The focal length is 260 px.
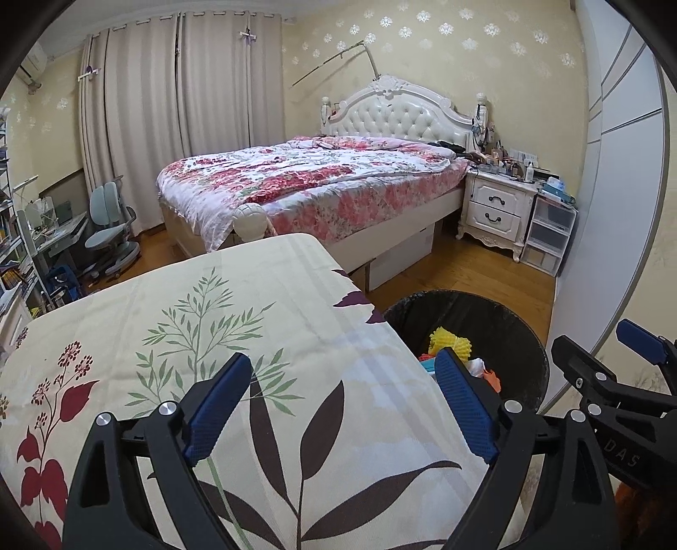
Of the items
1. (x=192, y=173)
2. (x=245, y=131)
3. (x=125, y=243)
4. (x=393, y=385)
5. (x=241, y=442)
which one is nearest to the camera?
(x=241, y=442)

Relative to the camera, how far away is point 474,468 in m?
0.144

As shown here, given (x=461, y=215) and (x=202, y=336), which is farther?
(x=461, y=215)

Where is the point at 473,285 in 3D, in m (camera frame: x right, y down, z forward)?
(0.780, 0.004, 1.385)

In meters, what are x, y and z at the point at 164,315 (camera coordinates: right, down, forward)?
(-0.234, 0.041, 0.287)

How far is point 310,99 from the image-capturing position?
2695 mm

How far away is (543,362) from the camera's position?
27.8cm

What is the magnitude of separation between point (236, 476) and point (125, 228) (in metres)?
2.438

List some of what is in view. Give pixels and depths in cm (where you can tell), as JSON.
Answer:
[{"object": "desk chair", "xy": [110, 229]}, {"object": "bin", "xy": [499, 322], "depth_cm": 38.3}, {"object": "flower-print tablecloth", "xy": [212, 317], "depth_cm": 28.5}]

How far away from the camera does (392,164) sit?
1151mm

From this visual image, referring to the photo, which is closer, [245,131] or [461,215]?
[461,215]

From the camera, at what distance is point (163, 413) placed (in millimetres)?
62

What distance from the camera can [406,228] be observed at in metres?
1.284

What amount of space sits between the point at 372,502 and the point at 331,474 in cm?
3.7

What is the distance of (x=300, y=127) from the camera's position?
9.879 feet

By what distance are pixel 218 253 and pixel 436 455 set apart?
435 millimetres

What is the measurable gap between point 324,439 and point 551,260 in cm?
197.7

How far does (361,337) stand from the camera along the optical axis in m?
0.264
